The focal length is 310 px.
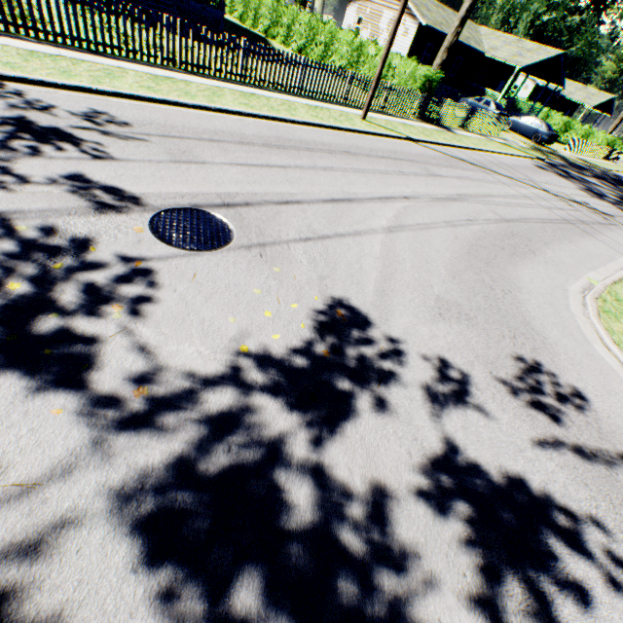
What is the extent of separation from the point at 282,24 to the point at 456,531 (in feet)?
106

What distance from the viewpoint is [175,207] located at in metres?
4.71

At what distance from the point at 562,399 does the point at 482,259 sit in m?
3.37

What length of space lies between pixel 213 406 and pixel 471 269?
5525 mm

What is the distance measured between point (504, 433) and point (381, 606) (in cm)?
225

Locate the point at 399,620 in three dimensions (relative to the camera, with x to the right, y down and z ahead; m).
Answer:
(0.59, 2.06, 2.08)

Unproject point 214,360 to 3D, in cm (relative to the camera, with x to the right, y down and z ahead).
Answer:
(-95, 48, 305)

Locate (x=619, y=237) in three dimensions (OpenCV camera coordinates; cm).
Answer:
(1175, -284, 1188)

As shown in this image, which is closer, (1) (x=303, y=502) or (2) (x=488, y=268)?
(1) (x=303, y=502)

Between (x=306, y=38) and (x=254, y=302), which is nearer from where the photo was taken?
(x=254, y=302)

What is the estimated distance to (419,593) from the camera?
87.1 inches

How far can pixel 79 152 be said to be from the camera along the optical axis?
5039mm

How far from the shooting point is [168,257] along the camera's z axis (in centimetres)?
390

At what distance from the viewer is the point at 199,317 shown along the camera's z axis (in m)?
3.37

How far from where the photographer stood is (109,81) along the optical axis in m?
7.46

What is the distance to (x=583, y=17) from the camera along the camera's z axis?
58.9 m

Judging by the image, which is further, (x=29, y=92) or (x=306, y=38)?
(x=306, y=38)

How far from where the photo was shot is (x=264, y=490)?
239cm

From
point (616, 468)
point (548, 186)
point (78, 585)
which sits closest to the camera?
point (78, 585)

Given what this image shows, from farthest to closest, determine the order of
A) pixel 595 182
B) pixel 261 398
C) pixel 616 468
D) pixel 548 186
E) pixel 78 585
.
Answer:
1. pixel 595 182
2. pixel 548 186
3. pixel 616 468
4. pixel 261 398
5. pixel 78 585

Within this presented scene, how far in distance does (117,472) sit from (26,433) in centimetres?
70

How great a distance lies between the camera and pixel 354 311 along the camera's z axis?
419cm

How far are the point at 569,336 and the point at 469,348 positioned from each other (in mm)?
2508
